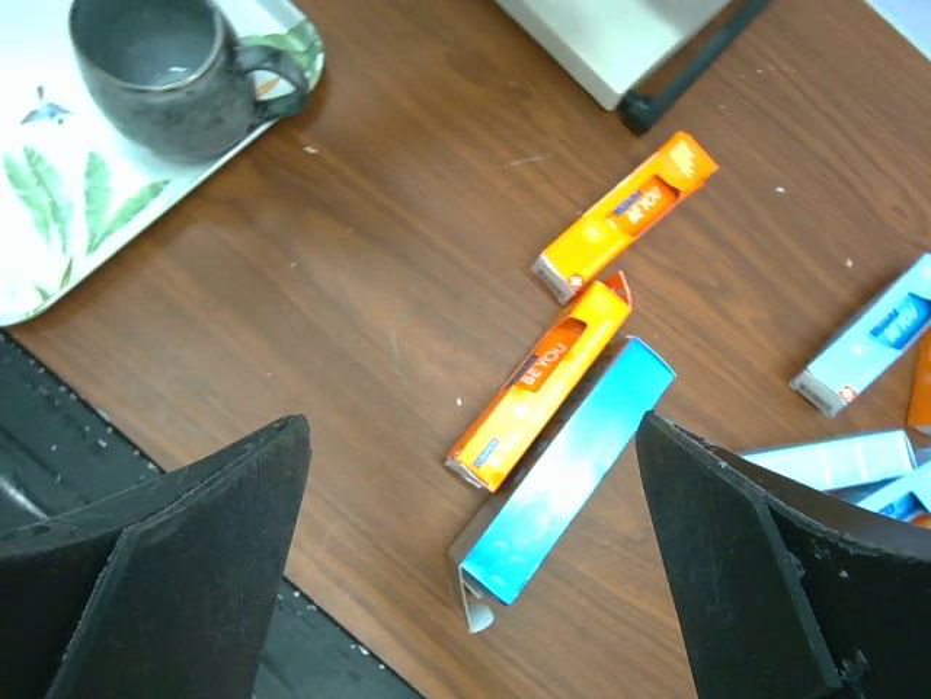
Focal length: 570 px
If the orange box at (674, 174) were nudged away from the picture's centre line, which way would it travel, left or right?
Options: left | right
right
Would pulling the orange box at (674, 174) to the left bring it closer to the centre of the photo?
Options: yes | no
yes
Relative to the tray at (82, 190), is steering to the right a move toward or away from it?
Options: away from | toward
away from
